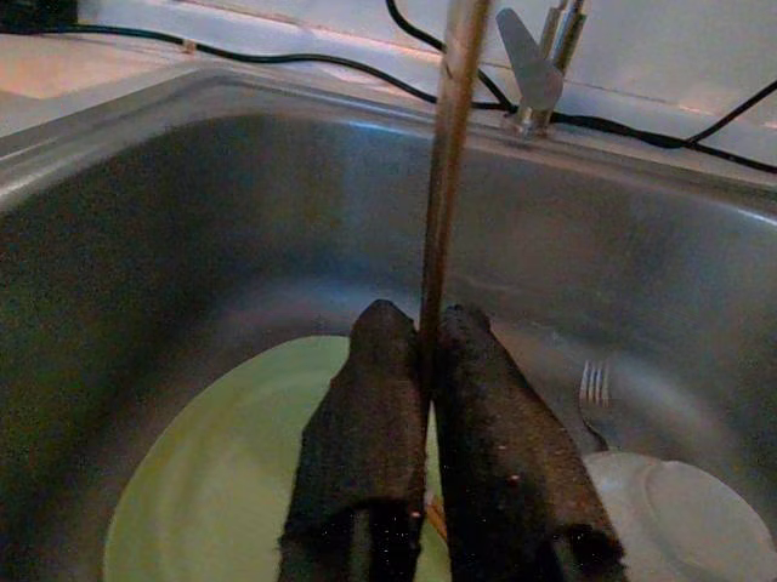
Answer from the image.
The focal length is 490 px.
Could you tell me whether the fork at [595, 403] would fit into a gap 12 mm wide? nope
